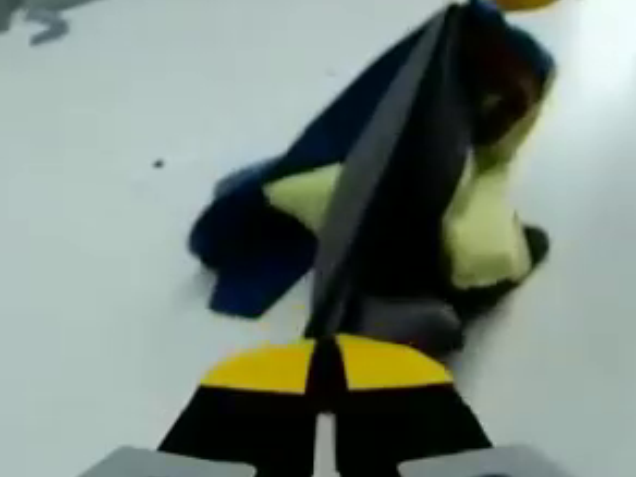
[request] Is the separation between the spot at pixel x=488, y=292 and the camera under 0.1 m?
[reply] no
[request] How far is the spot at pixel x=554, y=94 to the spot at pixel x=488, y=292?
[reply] The distance is about 0.314 m.
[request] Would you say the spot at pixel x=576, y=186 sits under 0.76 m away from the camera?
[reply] yes
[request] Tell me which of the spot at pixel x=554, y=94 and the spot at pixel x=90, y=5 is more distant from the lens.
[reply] The spot at pixel x=90, y=5 is farther.
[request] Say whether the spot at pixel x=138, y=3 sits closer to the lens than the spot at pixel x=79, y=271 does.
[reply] no
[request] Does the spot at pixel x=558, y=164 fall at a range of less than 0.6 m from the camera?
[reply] yes
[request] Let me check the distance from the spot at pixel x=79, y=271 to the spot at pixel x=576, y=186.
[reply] I get 0.378 m.
